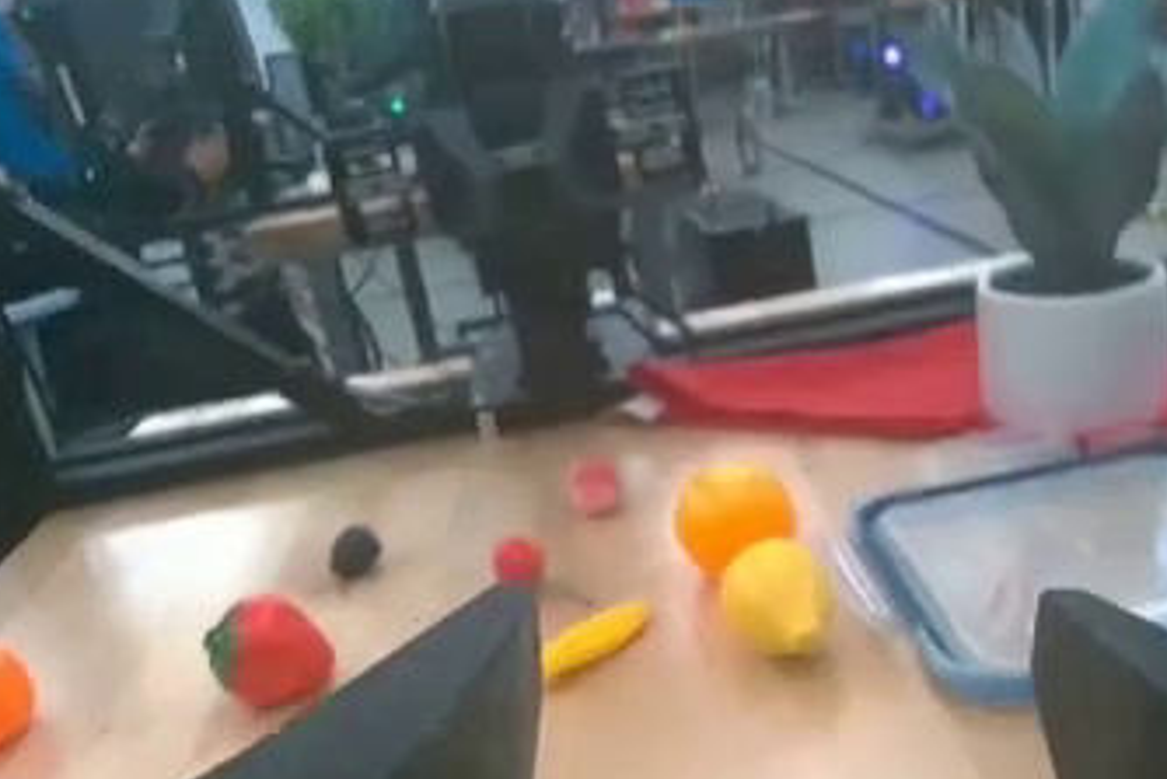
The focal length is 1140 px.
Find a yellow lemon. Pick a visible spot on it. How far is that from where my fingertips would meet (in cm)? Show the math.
Where the fingertips would meet: pixel (806, 658), depth ≈ 10.9 cm
Yellow lemon: pixel (773, 578), depth ≈ 43.4 cm
Forward = object depth − fingertip depth = 43.4 − 10.9 = 32.5 cm
Right of the fingertips ≈ 1.9 cm
Down from the fingertips ≈ 2.5 cm
Total distance = √(forward² + right² + down²) = √(32.5² + 1.9² + 2.5²) = 32.7 cm
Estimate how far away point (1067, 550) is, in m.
0.476
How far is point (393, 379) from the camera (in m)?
0.840
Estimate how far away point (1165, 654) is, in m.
0.087
